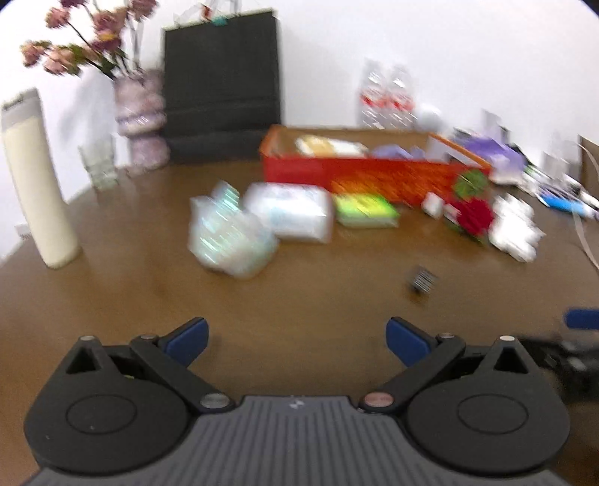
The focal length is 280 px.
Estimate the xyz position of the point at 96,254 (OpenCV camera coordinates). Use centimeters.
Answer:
(-24.7, 0.5, 28.0)

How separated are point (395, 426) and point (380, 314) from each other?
0.523 ft

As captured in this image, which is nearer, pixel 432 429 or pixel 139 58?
pixel 432 429

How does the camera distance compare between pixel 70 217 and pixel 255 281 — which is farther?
pixel 70 217

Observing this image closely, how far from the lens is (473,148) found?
1.665 ft

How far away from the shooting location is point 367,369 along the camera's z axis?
16.4 cm

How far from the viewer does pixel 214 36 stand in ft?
1.385

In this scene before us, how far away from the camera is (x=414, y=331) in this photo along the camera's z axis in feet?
0.366

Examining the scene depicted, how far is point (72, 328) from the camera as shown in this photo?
0.605ft

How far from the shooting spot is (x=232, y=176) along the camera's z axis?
475mm

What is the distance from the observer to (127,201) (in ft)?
1.353

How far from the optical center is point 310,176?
1.099ft

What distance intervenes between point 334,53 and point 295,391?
666 mm

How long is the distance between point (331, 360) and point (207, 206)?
15.9cm

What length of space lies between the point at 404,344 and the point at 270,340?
0.324 feet

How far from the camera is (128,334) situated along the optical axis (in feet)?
0.610

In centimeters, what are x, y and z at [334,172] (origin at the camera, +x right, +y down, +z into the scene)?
(4.6, -9.6, 33.2)

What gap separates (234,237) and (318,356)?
0.374ft

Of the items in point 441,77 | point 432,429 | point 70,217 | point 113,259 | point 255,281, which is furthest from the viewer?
point 441,77

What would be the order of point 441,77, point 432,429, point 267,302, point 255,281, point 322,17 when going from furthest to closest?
point 441,77 → point 322,17 → point 255,281 → point 267,302 → point 432,429

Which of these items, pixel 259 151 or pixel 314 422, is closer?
pixel 314 422

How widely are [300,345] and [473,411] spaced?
0.473 ft

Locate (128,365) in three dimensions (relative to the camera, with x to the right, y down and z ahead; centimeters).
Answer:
(-5.9, 4.0, 7.8)
